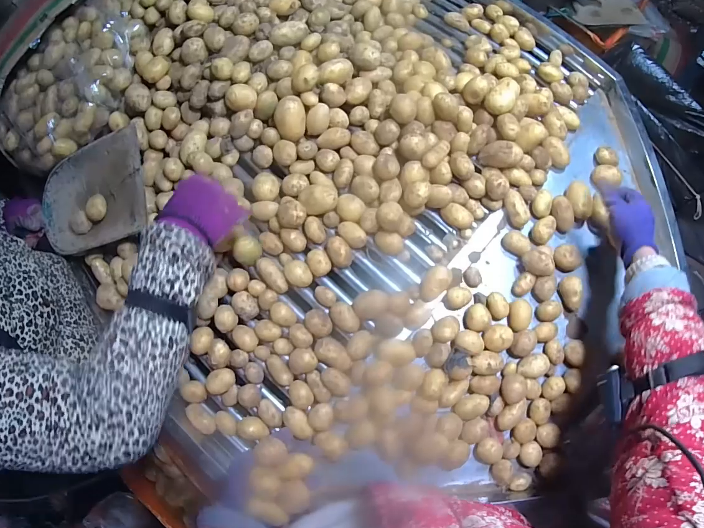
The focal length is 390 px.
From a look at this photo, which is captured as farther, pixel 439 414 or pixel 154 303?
pixel 439 414

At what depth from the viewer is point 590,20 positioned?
0.811m

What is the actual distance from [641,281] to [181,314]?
0.517 meters

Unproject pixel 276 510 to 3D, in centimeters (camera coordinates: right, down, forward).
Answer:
(-10.9, 31.0, 41.3)

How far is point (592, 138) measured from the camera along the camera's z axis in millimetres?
578

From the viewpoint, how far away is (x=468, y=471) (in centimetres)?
49.8

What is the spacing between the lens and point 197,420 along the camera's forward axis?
1.715 ft

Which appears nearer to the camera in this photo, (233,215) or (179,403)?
(233,215)

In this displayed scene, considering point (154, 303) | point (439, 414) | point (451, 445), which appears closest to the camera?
point (154, 303)

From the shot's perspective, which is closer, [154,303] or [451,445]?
[154,303]

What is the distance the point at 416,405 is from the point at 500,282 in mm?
223

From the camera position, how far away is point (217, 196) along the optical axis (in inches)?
17.23

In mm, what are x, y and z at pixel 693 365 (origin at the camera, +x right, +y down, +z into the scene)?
(342, 103, 263)

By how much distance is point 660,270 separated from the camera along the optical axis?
0.348 metres

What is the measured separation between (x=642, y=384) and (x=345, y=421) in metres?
0.397

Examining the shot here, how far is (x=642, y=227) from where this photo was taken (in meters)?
0.410

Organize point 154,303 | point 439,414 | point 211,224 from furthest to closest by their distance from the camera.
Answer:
1. point 439,414
2. point 211,224
3. point 154,303

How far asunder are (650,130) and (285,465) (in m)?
0.916

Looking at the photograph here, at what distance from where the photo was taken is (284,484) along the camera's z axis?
42.0cm

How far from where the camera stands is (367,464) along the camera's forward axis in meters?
0.546

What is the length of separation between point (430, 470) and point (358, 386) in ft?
0.557

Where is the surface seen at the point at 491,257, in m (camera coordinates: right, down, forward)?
(0.211, -0.010, 0.557)

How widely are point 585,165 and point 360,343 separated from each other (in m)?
0.498
